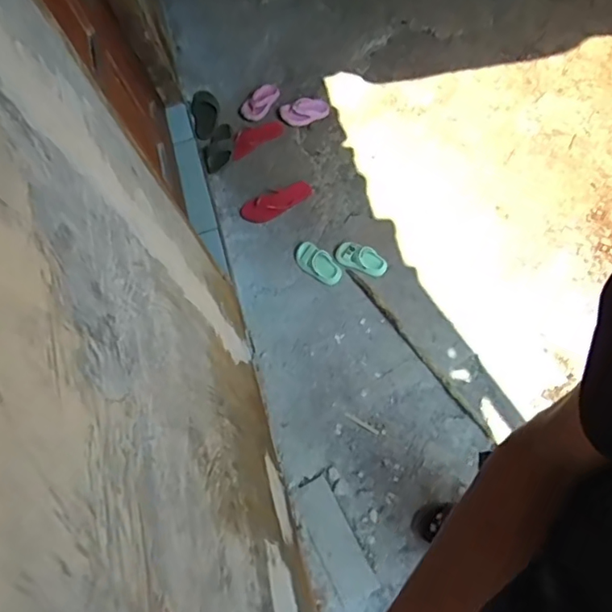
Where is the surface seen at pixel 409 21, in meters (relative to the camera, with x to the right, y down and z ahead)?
(0.436, -1.202, 2.199)

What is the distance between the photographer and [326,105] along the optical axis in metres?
2.012

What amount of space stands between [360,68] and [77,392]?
1957 mm

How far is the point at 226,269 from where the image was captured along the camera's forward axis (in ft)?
5.723

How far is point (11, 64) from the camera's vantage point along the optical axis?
1.965 ft

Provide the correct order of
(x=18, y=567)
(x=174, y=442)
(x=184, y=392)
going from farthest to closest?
(x=184, y=392) → (x=174, y=442) → (x=18, y=567)

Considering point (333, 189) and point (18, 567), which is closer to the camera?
point (18, 567)

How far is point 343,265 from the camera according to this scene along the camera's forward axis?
5.641 feet

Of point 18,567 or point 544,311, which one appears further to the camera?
point 544,311

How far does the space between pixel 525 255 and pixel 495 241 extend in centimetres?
10.2

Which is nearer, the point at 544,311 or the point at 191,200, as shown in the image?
the point at 544,311

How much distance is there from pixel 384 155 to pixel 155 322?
1.347 m

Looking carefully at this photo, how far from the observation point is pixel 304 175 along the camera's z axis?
1914 millimetres

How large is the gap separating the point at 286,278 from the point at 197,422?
89.1 cm

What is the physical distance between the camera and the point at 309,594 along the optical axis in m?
1.377

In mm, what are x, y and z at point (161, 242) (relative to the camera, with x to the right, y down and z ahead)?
(-266, -120, 1007)

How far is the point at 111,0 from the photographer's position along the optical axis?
160.0 cm

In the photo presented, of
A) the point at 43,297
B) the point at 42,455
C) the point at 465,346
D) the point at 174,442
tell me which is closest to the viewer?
the point at 42,455

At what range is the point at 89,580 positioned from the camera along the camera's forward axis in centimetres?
46.6

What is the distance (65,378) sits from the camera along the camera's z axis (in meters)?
0.514

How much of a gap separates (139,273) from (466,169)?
1.427 metres

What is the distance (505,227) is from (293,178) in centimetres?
74.7

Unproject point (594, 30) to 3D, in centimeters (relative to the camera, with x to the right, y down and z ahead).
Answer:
(115.5, -110.4, 207.0)
